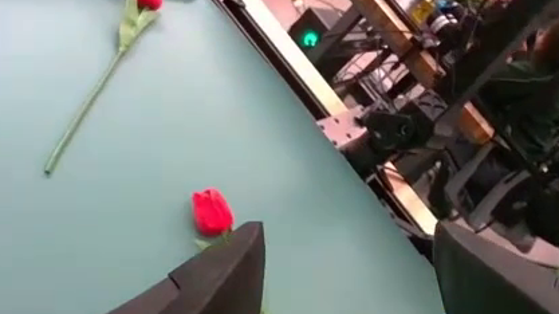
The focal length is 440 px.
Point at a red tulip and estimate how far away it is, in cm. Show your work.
Location: (212, 211)
Edges: (195, 217), (228, 206)
Span in pixels = √((228 - 195)² + (217 - 206)²) = 35 px
Real span ≈ 3.3 cm
Depth = focal length · real span / span in pixels = 440 · 3.3 / 35 = 41.5 cm
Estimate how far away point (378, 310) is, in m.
0.509
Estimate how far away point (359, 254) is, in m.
0.548
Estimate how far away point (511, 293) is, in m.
0.072
